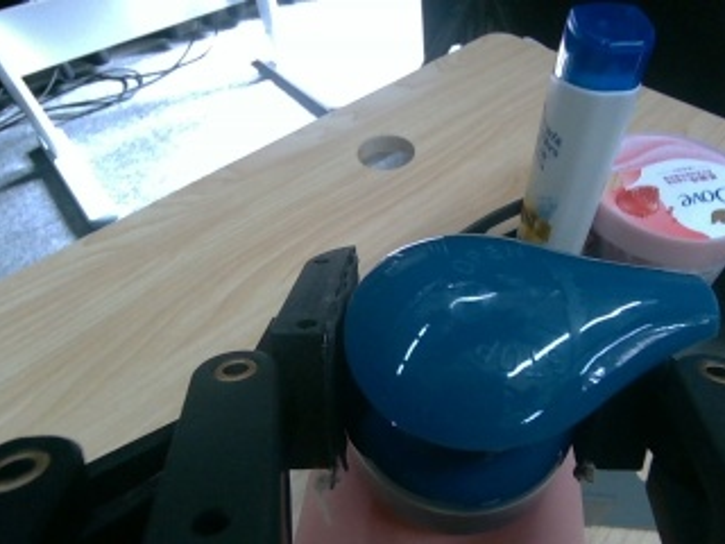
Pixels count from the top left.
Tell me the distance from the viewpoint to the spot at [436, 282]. 7.5 centimetres
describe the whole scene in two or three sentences a black gripper has hold of a pink bottle with a shiny blue pump top, above a light wood-look table with a round hole in it. behind it are a white bottle with a blue cap and a pink dove tub. past the table edge there's a brightly lit floor with some cables and a white frame.
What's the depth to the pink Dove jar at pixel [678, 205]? 25.5 centimetres
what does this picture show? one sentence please a black robot gripper is holding a pink bottle with a blue pump top over a wooden table, with a couple of other containers behind it.
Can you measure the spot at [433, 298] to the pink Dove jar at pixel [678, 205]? 24.7 centimetres
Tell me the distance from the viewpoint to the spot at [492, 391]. 6.6 centimetres
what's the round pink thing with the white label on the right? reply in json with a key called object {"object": "dove tub"}
